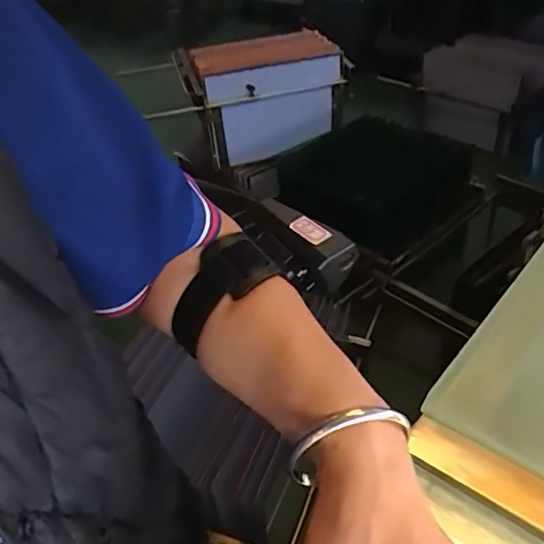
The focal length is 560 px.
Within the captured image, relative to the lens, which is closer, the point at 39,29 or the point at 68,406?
the point at 68,406

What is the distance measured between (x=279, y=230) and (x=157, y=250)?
0.09 meters

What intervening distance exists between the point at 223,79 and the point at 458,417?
57.42 inches

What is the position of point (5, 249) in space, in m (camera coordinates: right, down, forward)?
(-0.085, -0.007, 0.181)

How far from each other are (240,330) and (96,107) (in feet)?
0.42

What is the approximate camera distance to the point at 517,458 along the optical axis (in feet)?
1.02

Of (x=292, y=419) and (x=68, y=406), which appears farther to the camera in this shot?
(x=292, y=419)

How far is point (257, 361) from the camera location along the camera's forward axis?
28.8 cm

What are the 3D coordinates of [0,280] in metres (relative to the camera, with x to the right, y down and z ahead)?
(-0.087, 0.003, 0.180)

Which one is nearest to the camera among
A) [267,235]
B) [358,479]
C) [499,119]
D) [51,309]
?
[51,309]

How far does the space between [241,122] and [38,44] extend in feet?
4.78

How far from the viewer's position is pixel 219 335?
0.31 metres

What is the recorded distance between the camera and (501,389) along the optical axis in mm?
359

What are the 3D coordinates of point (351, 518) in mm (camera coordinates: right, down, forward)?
(31, 96, 221)

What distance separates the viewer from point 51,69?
23.5cm

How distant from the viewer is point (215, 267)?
314mm

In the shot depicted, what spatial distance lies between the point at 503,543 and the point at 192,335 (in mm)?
195

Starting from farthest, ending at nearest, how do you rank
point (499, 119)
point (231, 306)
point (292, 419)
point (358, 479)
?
point (499, 119)
point (231, 306)
point (292, 419)
point (358, 479)

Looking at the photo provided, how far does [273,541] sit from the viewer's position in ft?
2.70

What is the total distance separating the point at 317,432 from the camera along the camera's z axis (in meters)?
0.25

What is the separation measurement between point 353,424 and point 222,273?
0.11m

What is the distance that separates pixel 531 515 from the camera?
283 millimetres

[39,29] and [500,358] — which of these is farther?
[500,358]
